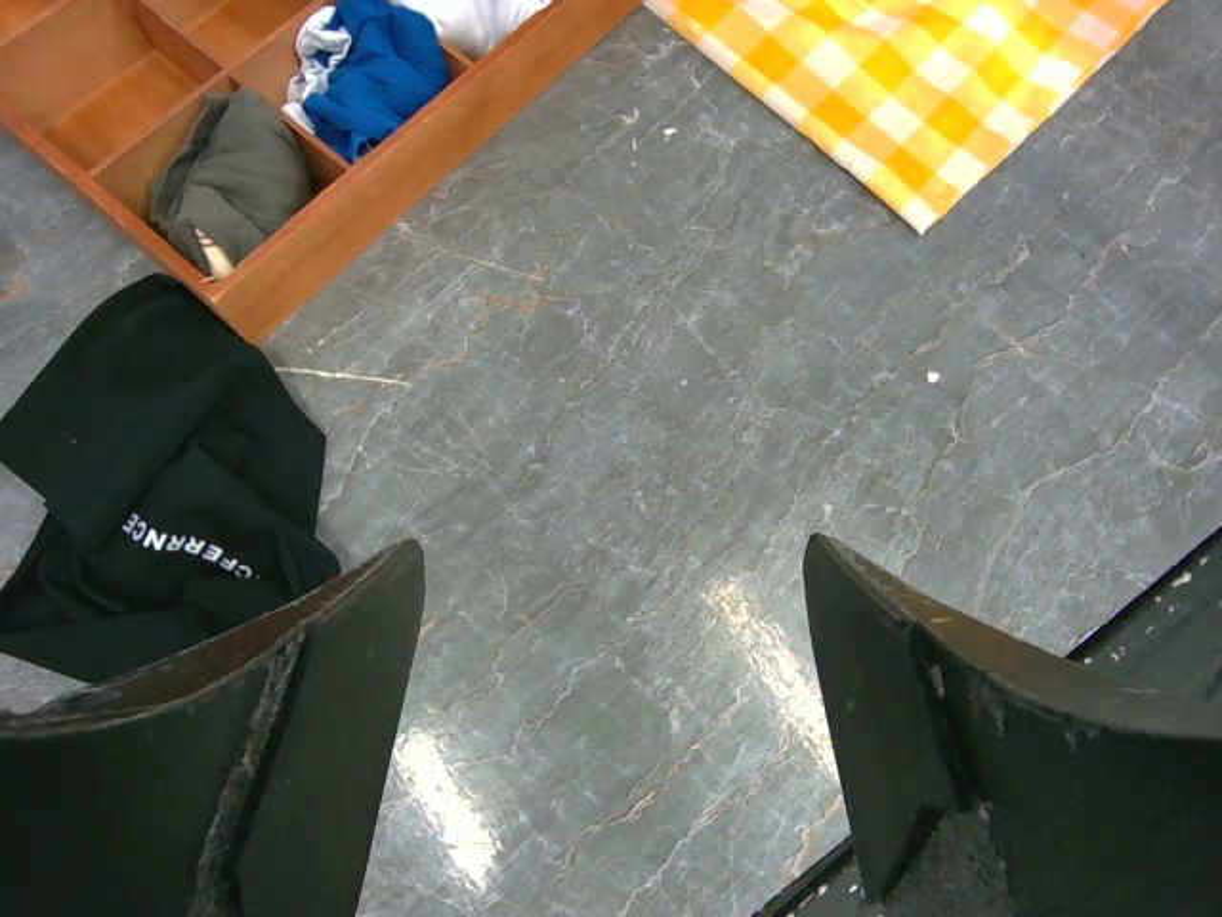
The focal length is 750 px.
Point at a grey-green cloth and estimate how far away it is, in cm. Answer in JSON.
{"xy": [239, 180], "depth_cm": 34.6}
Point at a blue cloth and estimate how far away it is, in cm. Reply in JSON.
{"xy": [392, 71], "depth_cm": 36.4}
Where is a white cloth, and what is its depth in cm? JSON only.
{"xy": [464, 33], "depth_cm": 39.3}
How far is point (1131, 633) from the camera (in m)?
0.371
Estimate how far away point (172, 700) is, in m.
0.072
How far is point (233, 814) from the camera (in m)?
0.076
